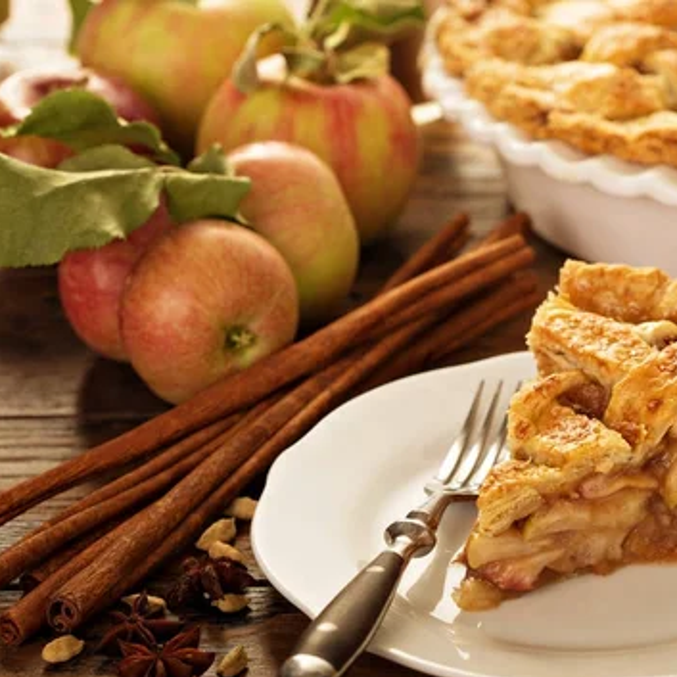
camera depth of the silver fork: 635 mm
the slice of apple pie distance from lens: 668 mm
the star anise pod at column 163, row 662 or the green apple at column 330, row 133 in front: the star anise pod
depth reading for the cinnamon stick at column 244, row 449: 732 mm
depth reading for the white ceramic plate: 657 mm
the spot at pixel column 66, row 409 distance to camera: 783 mm
